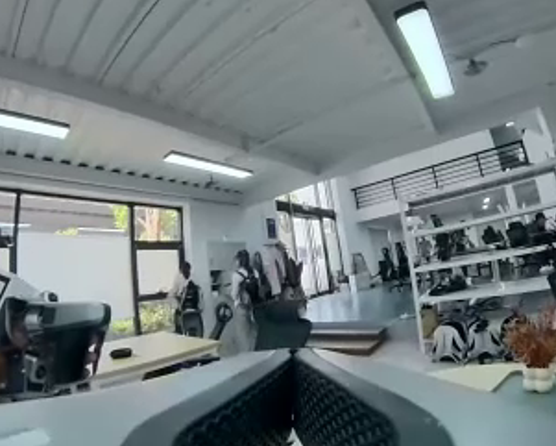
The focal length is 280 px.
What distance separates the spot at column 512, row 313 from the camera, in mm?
2277 mm

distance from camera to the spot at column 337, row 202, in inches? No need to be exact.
231 in

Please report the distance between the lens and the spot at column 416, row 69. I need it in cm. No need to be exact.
218 cm

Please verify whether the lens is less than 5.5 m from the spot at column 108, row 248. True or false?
true

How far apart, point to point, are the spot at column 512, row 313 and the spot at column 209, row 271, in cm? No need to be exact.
413 cm

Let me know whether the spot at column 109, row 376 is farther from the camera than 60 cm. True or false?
true

